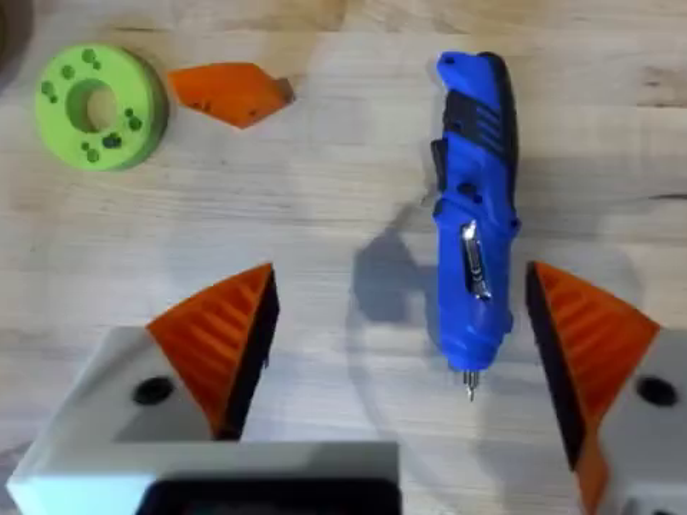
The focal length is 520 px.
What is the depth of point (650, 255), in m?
0.355
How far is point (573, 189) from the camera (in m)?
0.357
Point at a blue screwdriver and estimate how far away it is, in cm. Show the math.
Pixel: (473, 215)
Endpoints: (471, 54), (481, 371)
Size in pixels = √((481 - 471)² + (371 - 54)²) = 317 px
Real size ≈ 20.0 cm
Depth = focal length · real size / size in pixels = 520 · 20.0 / 317 = 32.8 cm
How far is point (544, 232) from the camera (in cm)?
36.1
